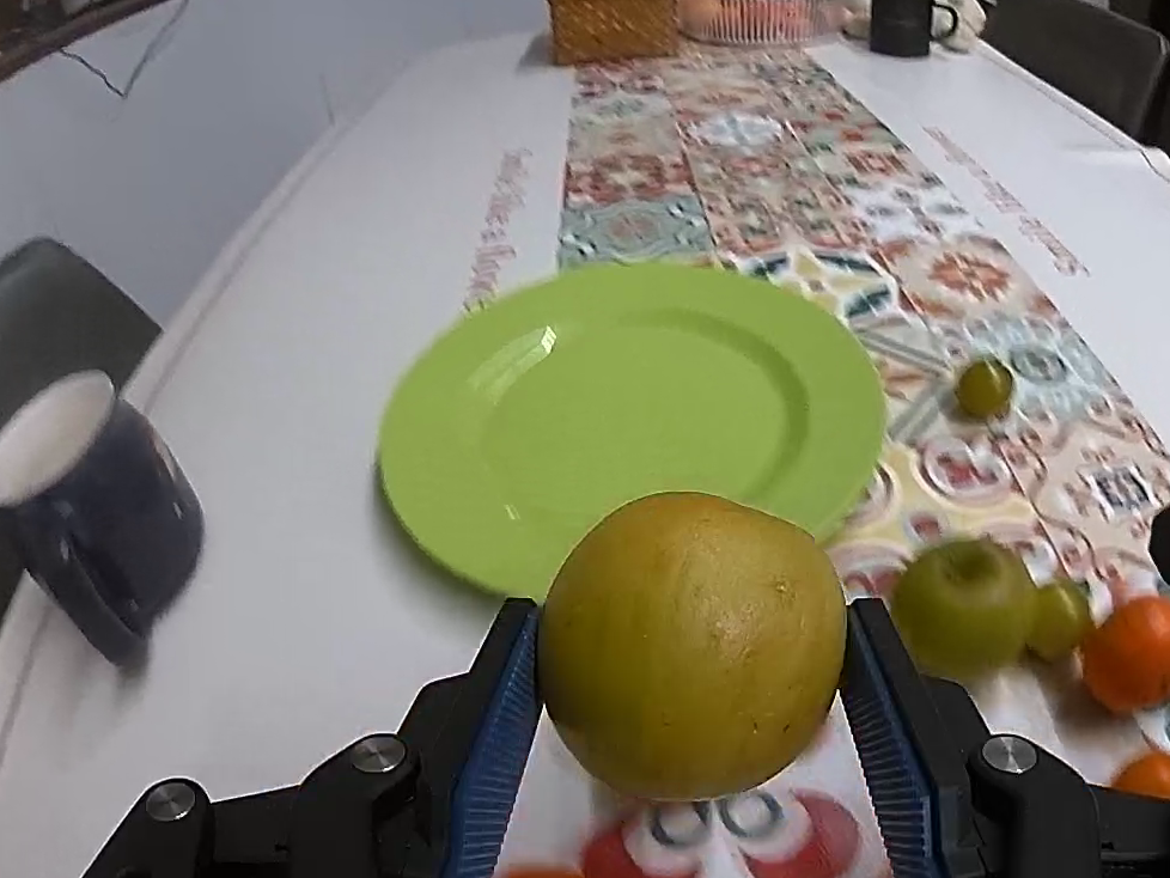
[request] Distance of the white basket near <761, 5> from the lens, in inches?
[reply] 33.2 in.
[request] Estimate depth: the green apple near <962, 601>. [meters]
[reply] 0.205 m.
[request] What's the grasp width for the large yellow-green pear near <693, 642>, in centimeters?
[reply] 4.5 cm.
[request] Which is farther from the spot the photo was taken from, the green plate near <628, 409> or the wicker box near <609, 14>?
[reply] The wicker box.
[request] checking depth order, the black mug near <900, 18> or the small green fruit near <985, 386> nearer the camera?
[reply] The small green fruit.
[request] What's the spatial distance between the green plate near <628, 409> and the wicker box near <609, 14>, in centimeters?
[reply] 68.4 cm.
